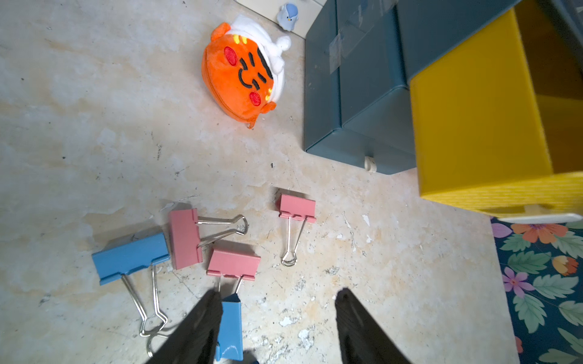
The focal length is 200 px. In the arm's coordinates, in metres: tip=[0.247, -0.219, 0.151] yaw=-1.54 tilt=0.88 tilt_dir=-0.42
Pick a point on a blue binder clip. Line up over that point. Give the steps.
Blue binder clip: pixel (229, 342)
Going straight down, the gripper lands at: (222, 272)
Error right in the picture ~ 0.010 m
Error up in the picture ~ -0.057 m
Picture right, in the arm's axes = (cos(yaw), sin(yaw)) = (cos(-1.54), sin(-1.54)) = (0.031, -1.000)
Picture up, in the arm's axes = (-sin(yaw), cos(yaw)) = (1.000, 0.031)
Move = error right * picture right + error up * picture up = 0.010 * (0.031, -1.000) + (-0.057) * (1.000, 0.031) = (-0.057, -0.012) m
New position = tip + move = (0.247, -0.219) + (-0.057, -0.012) = (0.190, -0.231) m
Length of the move = sqrt((-0.057)**2 + (-0.012)**2) = 0.058 m
Lined up before moving (within 0.02 m)? 0.058 >= 0.02, so no
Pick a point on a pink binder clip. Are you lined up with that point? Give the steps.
Pink binder clip: pixel (187, 244)
Going straight down, the gripper lands at: (222, 272)
Error right in the picture ~ -0.036 m
Error up in the picture ~ 0.025 m
Picture right, in the arm's axes = (cos(yaw), sin(yaw)) = (cos(-1.54), sin(-1.54)) = (0.031, -1.000)
Picture up, in the arm's axes = (-sin(yaw), cos(yaw)) = (1.000, 0.031)
Move = error right * picture right + error up * picture up = -0.036 * (0.031, -1.000) + 0.025 * (1.000, 0.031) = (0.024, 0.037) m
New position = tip + move = (0.247, -0.219) + (0.024, 0.037) = (0.271, -0.182) m
Length of the move = sqrt(0.024**2 + 0.037**2) = 0.044 m
Lined up (within 0.02 m)? 0.044 >= 0.02, so no
